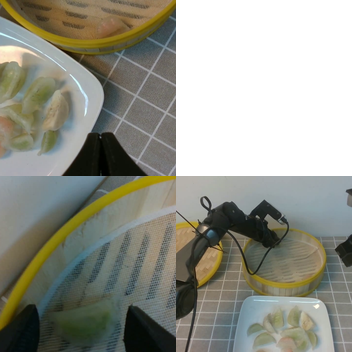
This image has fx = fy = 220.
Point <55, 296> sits 152 millimeters from the camera.
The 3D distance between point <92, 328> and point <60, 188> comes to 117 millimeters.
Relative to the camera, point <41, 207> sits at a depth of 176 millimeters.
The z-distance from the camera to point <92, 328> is 143 millimeters.
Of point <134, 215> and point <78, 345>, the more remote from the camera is point <134, 215>.
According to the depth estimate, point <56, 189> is 182 millimeters from the camera.
